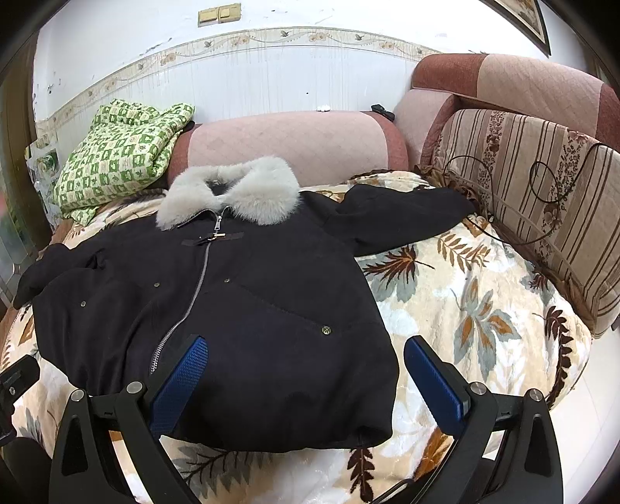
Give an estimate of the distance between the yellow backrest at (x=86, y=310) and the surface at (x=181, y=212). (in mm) I can't see the yellow backrest here.
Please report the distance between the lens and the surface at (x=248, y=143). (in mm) Looks like 621 mm.
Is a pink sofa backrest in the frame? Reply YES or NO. YES
